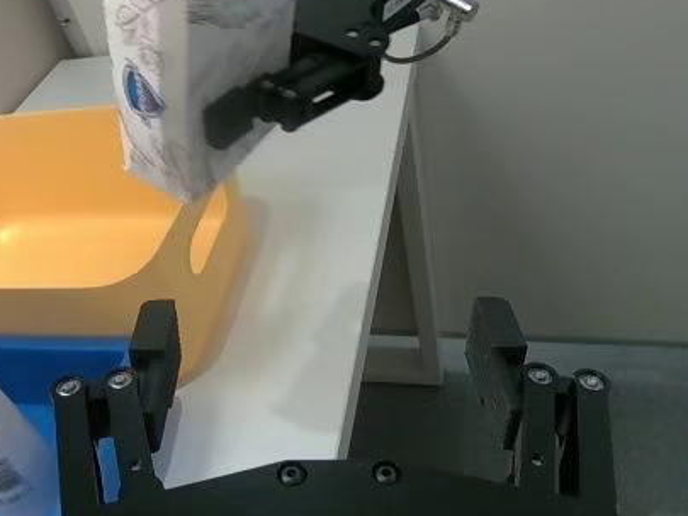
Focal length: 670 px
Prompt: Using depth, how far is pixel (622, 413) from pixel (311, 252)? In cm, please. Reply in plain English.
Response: Measured point to point, pixel (622, 413) and pixel (311, 252) are 83.3 centimeters apart.

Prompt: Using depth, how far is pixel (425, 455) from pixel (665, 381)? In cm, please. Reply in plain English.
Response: Measured point to point, pixel (425, 455) and pixel (665, 381) are 44.7 centimeters apart.

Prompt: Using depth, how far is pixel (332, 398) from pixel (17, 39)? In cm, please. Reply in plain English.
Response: Measured point to point, pixel (332, 398) and pixel (17, 39) are 65.4 centimeters apart.

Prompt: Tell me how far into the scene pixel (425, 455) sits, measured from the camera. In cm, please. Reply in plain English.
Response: From where the picture was taken, pixel (425, 455) is about 113.6 centimeters away.

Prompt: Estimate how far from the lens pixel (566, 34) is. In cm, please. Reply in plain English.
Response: In this image, the depth of pixel (566, 34) is roughly 78.8 centimeters.

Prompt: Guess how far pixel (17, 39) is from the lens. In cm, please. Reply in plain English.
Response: Looking through the camera, pixel (17, 39) is about 80.9 centimeters away.

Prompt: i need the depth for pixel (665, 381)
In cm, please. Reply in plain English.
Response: Seen from the camera, pixel (665, 381) lies at a depth of 120.6 centimeters.

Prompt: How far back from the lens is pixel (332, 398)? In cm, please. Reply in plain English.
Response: In camera coordinates, pixel (332, 398) has a depth of 45.2 centimeters.

